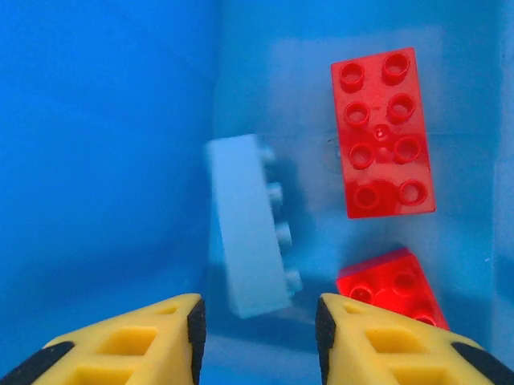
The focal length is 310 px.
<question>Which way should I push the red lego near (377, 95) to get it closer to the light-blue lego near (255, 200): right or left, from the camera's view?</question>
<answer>Left.</answer>
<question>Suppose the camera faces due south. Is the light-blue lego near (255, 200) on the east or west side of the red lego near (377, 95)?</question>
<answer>East.</answer>
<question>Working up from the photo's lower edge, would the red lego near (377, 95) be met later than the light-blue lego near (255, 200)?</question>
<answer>Yes.</answer>
